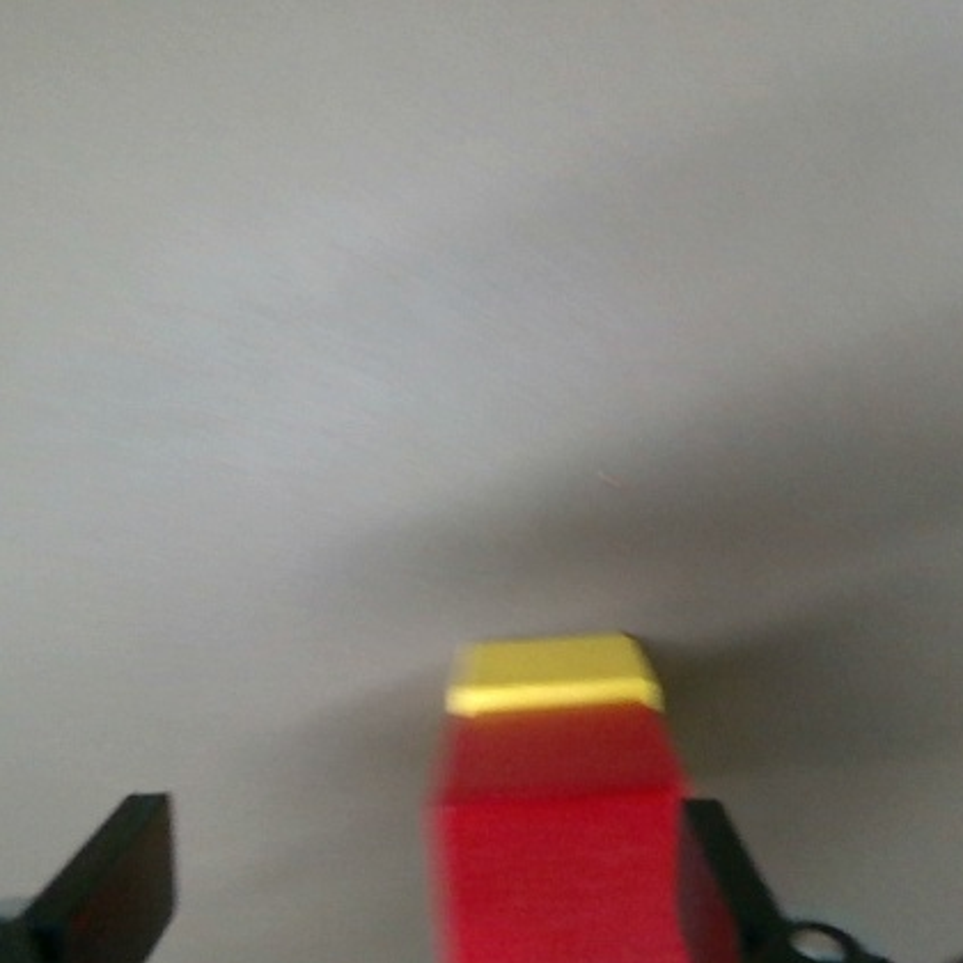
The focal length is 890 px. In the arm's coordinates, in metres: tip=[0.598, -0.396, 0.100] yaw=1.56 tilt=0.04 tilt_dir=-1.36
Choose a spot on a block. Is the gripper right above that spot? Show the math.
Block: pixel (578, 670)
Going straight down, the gripper lands at: (442, 745)
Offset right in the image ≈ 0.033 m
Offset up in the image ≈ 0.004 m
Image right, in the arm's axes = (cos(yaw), sin(yaw)) = (cos(1.56), sin(1.56)) = (0.011, 1.000)
Image up, in the arm's axes = (-sin(yaw), cos(yaw)) = (-1.000, 0.011)
Move = offset right × image right + offset up × image up = 0.033 × (0.011, 1.000) + 0.004 × (-1.000, 0.011) = (-0.004, 0.033) m
Target = tip + move = (0.598, -0.396) + (-0.004, 0.033) = (0.594, -0.363) m
Length of the move = √((-0.004)² + 0.033²) = 0.033 m
Lined up (within 0.02 m)? 0.033 ≥ 0.02, so no
